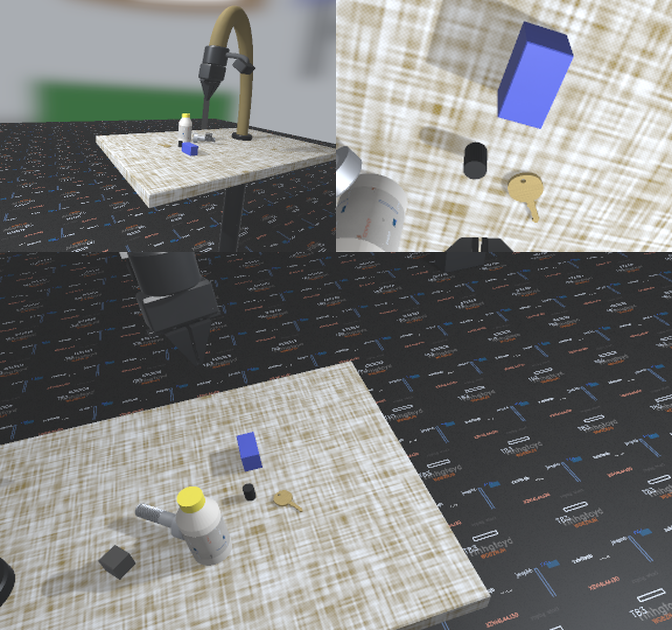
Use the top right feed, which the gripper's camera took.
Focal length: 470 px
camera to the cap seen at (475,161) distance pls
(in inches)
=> About 11.9 in.
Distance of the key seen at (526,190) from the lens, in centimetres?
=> I'd say 34.1 cm.
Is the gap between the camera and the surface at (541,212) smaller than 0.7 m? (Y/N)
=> Y.
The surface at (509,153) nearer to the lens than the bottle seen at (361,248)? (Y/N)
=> N.
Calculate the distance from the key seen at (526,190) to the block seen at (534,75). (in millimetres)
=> Around 114 mm.
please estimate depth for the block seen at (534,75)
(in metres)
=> Maybe 0.257 m.
